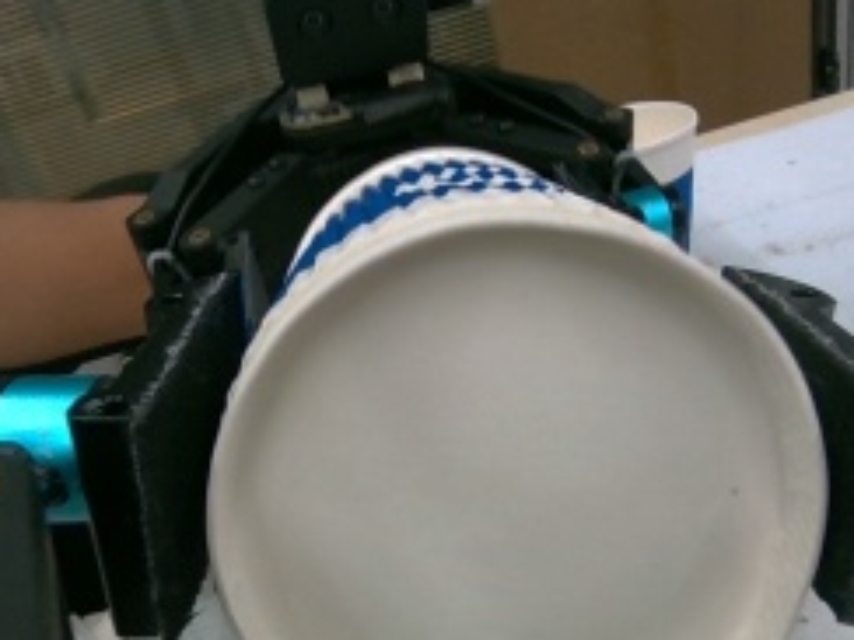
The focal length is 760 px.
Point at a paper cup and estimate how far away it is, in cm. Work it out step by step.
Location: (519, 477)
Endpoints: (245, 365), (786, 636)
Size in pixels = √((786 - 245)² + (636 - 365)²) = 605 px
Physical size ≈ 6.2 cm
Distance = focal length × physical size / size in pixels = 760 × 6.2 / 605 = 7.8 cm
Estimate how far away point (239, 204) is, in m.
0.18
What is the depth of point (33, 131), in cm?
208.4
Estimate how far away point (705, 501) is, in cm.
7.8
